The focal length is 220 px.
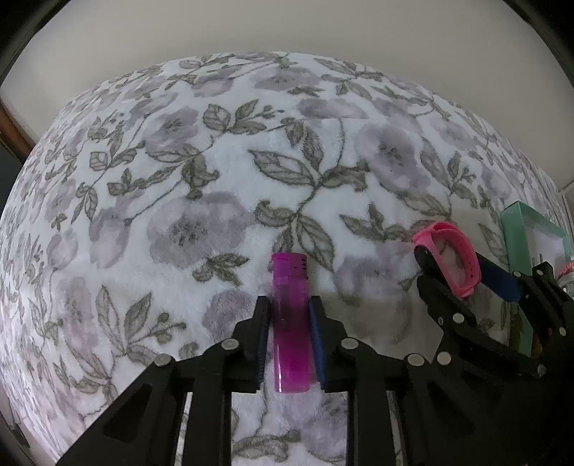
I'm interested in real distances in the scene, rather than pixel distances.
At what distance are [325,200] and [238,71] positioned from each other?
0.213 m

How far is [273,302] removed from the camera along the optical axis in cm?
11.8

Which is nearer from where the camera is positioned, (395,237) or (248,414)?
(248,414)

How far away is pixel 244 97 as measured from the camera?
18.5 centimetres

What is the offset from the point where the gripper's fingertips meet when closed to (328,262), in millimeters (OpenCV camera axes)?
(26, -25, 3)

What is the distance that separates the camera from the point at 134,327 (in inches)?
4.57

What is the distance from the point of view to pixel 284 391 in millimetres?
102

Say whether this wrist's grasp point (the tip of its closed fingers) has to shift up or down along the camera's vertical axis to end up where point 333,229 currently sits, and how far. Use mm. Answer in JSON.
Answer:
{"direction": "up", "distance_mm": 46}

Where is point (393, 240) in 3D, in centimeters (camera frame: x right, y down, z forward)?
(7.3, -0.4, 13.9)

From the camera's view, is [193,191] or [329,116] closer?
[193,191]

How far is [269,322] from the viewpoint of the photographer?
0.112m

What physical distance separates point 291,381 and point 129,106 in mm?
348

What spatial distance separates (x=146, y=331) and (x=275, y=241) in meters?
0.105

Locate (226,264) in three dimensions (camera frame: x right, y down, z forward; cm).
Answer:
(-3.6, 1.1, 13.2)

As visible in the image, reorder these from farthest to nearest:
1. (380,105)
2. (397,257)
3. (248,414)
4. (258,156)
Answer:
1. (380,105)
2. (258,156)
3. (397,257)
4. (248,414)

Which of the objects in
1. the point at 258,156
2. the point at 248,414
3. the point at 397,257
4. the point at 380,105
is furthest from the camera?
the point at 380,105

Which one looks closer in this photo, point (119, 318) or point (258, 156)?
point (119, 318)

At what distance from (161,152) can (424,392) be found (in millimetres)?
232

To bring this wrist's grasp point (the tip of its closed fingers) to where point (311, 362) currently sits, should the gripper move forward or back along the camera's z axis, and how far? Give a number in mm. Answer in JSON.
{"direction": "back", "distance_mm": 18}

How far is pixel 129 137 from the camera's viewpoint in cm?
17.2

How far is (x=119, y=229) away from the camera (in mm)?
138

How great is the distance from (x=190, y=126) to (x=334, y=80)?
168 mm

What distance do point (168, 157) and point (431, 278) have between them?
0.221m

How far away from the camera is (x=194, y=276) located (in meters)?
0.130

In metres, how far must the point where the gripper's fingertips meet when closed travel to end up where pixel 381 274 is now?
0.064

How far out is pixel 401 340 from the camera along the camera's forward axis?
0.388ft

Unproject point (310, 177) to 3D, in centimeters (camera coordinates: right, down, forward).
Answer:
(1.7, -4.9, 15.3)
